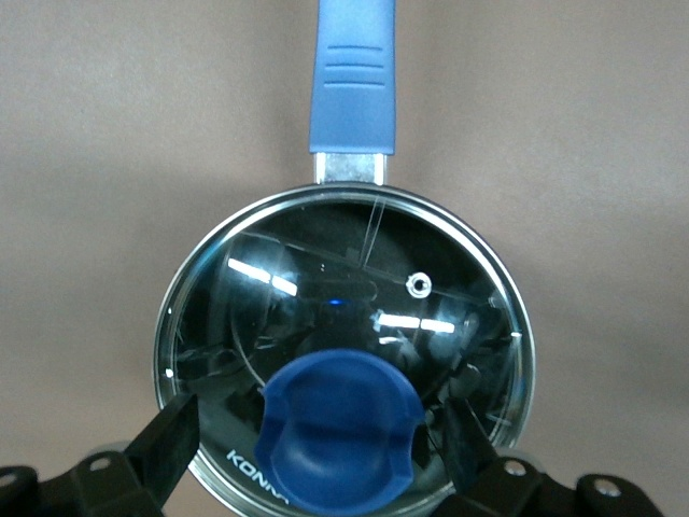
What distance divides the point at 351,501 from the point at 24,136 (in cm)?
28.2

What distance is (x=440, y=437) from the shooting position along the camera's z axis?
0.192 m

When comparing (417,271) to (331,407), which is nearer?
(331,407)

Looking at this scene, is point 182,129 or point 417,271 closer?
point 417,271

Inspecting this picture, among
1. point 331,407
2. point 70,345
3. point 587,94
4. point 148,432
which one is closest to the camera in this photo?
point 148,432

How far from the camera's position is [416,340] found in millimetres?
186

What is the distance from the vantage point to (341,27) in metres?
0.157

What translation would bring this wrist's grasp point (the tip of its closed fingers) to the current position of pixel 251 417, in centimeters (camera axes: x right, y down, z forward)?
(-3.5, 1.0, 3.2)

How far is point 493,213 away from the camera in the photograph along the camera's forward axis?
0.257 m

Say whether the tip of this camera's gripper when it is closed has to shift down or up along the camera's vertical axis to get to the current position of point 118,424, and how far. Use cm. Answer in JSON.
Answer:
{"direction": "down", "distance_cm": 5.0}

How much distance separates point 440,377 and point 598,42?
0.214m

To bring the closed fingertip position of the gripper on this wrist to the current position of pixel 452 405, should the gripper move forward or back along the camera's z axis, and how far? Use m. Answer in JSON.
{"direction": "back", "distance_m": 0.022}

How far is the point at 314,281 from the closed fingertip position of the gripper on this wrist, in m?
0.058

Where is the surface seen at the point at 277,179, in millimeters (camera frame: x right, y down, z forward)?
(-44, -52, 258)

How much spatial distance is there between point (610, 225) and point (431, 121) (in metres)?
0.129

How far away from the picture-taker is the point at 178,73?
9.79 inches

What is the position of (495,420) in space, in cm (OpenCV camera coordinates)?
(6.8, 7.2, 19.0)

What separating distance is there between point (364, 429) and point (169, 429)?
6.4 cm

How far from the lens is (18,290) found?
272 mm

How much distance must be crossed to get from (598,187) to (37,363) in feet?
1.254

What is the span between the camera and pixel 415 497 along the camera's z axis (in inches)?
7.98

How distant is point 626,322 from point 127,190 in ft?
1.079

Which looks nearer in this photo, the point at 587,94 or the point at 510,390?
the point at 510,390

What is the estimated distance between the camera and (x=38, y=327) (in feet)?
0.907

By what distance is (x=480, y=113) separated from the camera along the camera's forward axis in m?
0.248

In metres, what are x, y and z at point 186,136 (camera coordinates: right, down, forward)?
(-0.099, -0.078, 0.255)

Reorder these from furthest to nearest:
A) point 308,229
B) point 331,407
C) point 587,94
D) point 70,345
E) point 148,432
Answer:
point 70,345 > point 587,94 > point 308,229 > point 331,407 > point 148,432
